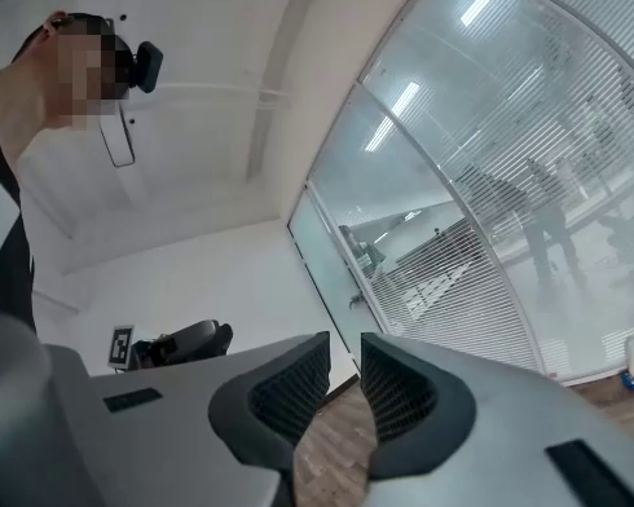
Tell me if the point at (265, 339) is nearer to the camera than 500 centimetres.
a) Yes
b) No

a) Yes

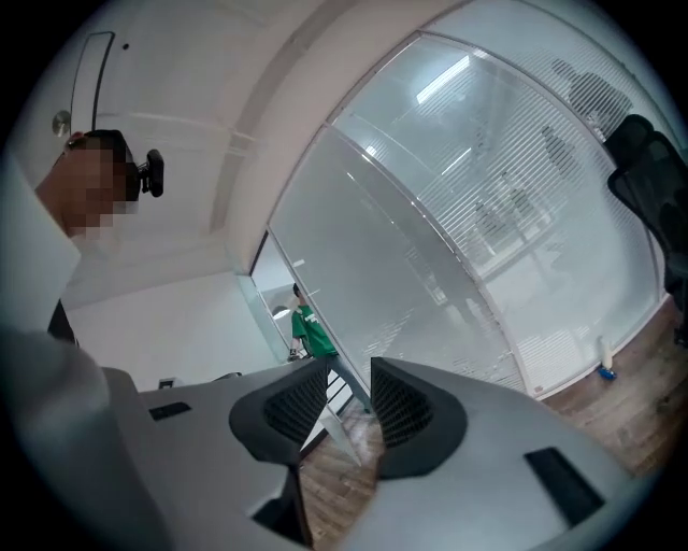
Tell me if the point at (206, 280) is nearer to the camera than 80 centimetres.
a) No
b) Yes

a) No

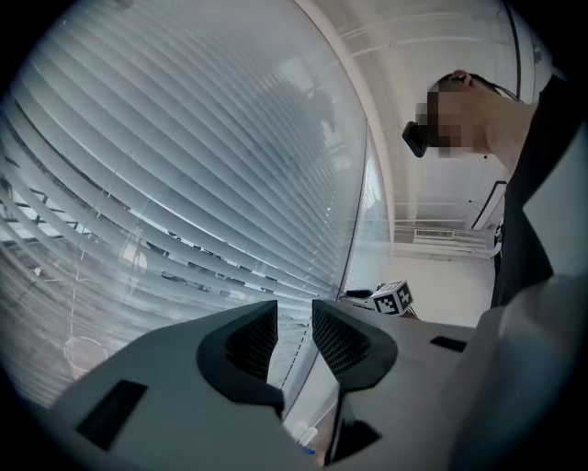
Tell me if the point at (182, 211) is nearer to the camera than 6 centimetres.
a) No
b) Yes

a) No

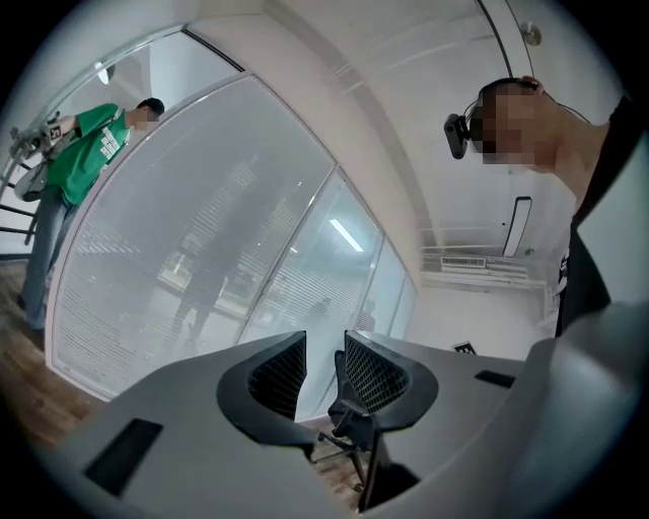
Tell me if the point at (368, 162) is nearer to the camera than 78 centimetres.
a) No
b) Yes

a) No

